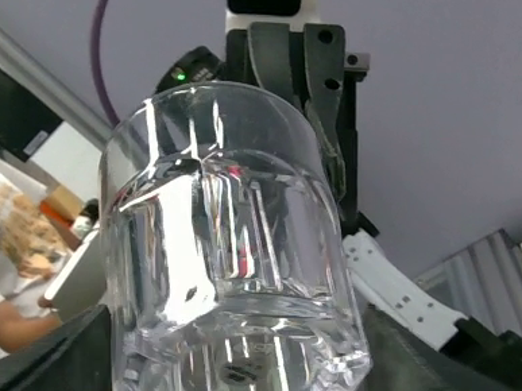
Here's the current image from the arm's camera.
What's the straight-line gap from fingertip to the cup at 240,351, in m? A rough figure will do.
0.02
